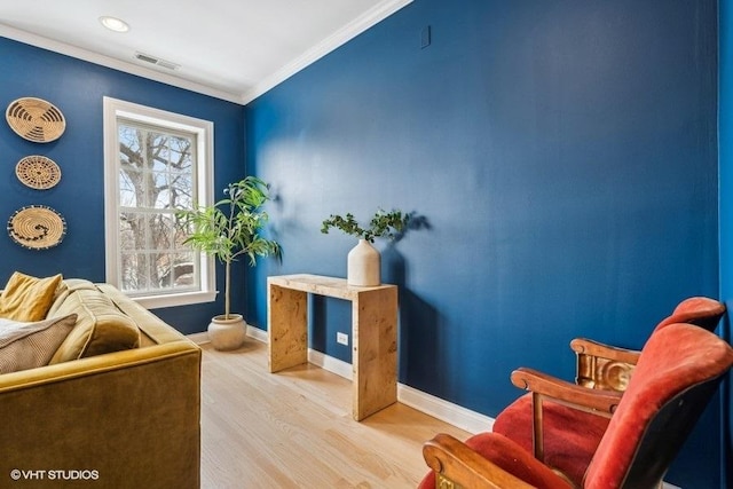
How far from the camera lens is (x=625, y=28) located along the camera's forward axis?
1.47 m

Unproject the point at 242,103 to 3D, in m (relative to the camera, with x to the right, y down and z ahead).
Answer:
(-1.42, -1.61, 3.93)

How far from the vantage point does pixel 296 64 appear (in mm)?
3148

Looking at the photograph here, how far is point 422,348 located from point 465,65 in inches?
69.0

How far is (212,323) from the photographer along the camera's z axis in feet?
11.0

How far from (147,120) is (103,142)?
468 millimetres

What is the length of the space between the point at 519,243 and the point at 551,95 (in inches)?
29.1

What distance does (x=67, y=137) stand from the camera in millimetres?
2875

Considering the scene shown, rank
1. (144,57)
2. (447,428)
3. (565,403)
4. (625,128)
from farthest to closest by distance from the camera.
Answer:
(144,57) > (447,428) > (625,128) > (565,403)

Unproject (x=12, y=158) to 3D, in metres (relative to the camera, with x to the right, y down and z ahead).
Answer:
(-2.74, -0.66, 2.65)

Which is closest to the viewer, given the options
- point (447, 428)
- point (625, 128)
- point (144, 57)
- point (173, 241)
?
point (625, 128)

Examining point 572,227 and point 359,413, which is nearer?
point 572,227

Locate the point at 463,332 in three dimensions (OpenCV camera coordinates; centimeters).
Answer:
(57, 52, 203)

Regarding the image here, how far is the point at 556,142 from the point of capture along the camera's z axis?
1.67 metres

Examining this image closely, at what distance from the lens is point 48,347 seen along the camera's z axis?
3.79 ft

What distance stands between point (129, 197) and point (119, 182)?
6.7 inches

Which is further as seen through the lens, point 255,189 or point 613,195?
point 255,189

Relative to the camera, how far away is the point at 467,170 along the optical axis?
6.54ft

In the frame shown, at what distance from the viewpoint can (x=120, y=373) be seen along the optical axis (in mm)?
1105

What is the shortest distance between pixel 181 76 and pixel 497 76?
3.07 metres

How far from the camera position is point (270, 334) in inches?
112

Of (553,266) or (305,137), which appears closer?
(553,266)

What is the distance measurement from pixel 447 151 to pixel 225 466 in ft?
6.81
